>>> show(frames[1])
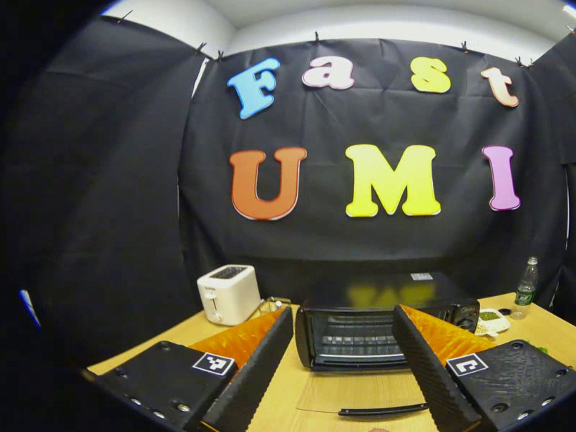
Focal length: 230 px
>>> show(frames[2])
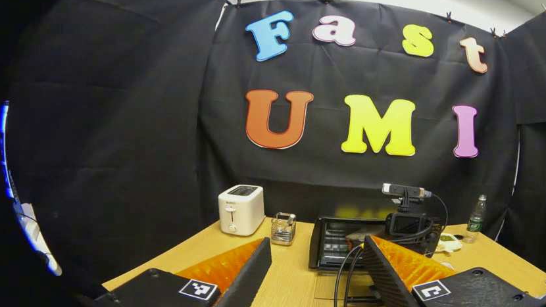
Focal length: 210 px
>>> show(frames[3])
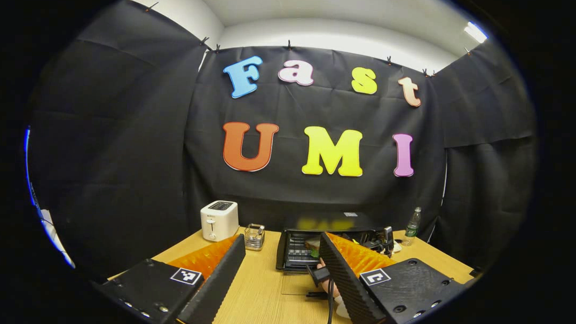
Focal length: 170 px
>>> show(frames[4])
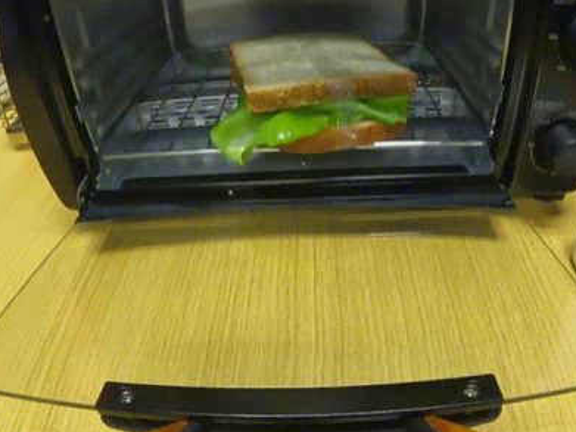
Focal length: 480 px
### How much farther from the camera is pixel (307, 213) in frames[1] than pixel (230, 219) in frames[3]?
15.2 cm

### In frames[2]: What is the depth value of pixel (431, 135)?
around 70.1 cm

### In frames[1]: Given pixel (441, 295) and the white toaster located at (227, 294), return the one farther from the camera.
the white toaster located at (227, 294)

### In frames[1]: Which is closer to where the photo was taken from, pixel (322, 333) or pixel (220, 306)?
pixel (322, 333)

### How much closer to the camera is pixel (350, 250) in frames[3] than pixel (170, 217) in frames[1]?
71.1 cm

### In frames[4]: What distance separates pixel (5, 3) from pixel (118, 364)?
around 21.8 cm

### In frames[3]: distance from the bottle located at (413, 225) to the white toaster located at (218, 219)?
around 78.0 cm

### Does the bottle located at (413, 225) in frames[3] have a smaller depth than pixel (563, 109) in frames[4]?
no

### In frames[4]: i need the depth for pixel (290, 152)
around 28.1 cm

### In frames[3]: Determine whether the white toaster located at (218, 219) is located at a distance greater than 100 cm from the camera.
no

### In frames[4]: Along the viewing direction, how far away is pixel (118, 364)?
around 21.8 cm

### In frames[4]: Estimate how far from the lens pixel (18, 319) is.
around 24.0 cm

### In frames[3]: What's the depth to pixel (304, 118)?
around 88.2 cm

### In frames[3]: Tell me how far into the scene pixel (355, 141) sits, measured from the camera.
around 85.4 cm

